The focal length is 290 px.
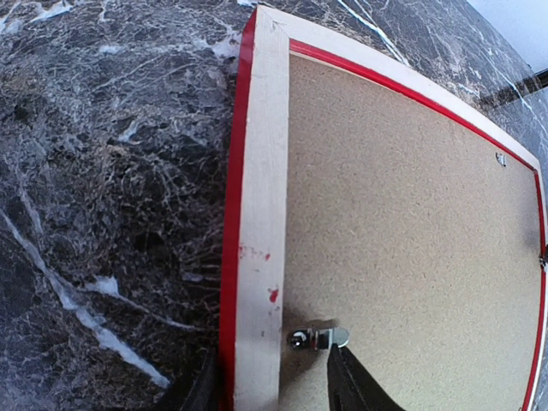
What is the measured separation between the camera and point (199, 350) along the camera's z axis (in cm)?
9.5

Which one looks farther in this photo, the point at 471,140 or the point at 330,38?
the point at 471,140

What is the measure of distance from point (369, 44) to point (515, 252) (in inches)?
7.64

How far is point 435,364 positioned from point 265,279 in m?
0.114

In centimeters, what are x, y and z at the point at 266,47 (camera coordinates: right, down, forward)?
(0.0, -6.1, 10.2)

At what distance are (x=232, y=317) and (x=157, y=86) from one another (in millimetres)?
89

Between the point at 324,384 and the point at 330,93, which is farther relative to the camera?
the point at 330,93

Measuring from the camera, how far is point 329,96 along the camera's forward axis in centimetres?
11.8

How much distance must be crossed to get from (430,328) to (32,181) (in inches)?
7.25

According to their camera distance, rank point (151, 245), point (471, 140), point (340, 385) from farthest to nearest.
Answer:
point (471, 140) > point (151, 245) > point (340, 385)

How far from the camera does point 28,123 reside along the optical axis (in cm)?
8.2

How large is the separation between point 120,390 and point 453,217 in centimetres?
17.7

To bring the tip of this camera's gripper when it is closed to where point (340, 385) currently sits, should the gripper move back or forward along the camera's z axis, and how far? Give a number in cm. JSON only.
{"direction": "back", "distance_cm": 1.7}

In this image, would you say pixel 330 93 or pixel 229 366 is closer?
pixel 229 366

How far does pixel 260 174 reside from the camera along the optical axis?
9.3 centimetres

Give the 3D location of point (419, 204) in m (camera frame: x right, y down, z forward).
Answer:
(0.074, -0.001, 0.130)

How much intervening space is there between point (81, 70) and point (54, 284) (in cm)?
8.1

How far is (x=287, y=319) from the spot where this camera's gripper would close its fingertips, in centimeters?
1.6

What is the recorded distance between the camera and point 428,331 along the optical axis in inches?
4.83

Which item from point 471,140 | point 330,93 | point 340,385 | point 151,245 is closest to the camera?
point 340,385

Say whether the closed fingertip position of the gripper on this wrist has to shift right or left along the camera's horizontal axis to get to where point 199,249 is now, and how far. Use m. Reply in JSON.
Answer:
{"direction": "left", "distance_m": 0.026}

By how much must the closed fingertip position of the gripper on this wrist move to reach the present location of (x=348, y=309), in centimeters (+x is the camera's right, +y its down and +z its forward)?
(3.0, -1.4, 1.5)

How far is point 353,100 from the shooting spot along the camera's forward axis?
4.85 inches

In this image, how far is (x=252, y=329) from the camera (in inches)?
3.31

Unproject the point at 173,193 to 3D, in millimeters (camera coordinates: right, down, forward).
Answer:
(-33, -5, 101)

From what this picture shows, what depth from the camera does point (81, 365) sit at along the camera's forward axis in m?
0.078

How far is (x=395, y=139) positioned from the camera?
0.426 ft
